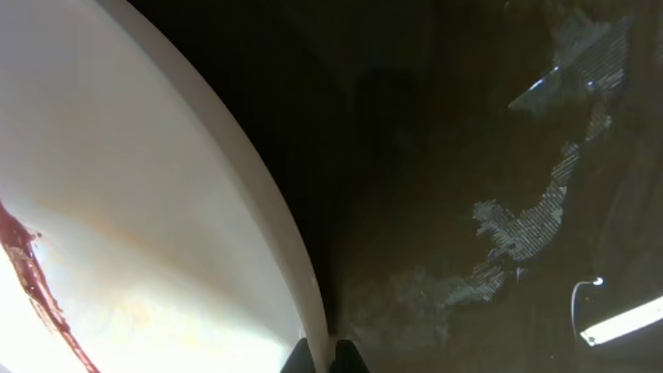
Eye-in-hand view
<question>Quick check: how far is the spot at (638, 131) from the spot at (516, 276), in m? A rough figure will do.</question>
<answer>0.03</answer>
<question>Quick check: how far is the spot at (71, 273) from the spot at (191, 321), in m? A rough figure will do.</question>
<answer>0.04</answer>
<question>Quick check: how far is the spot at (659, 76) from the spot at (273, 181), in m? A rough figure will do.</question>
<answer>0.07</answer>
<question>I wonder if the spot at (472, 96) is further away from the camera than the spot at (71, 273). True or false?</question>
<answer>false</answer>
<question>What distance is the spot at (659, 76) from the camera at, in m? A rough figure will do.</question>
<answer>0.07</answer>
